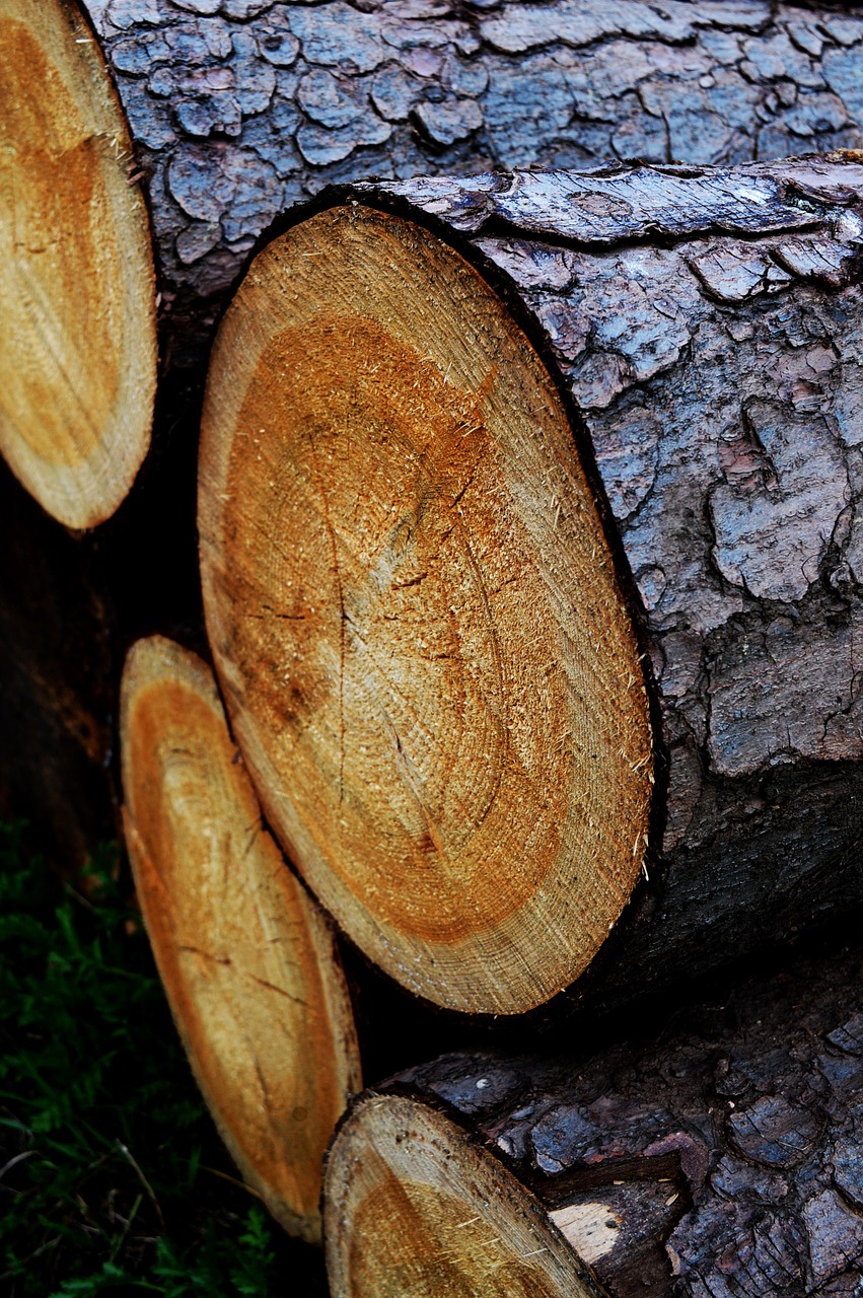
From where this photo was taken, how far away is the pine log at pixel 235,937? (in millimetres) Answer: 760
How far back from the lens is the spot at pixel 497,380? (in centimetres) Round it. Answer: 52
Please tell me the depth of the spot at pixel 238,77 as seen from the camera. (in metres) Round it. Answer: 0.69
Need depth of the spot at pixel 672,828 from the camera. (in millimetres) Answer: 517
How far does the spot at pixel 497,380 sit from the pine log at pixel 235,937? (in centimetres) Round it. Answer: 33
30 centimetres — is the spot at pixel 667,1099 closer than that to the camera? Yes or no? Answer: No.
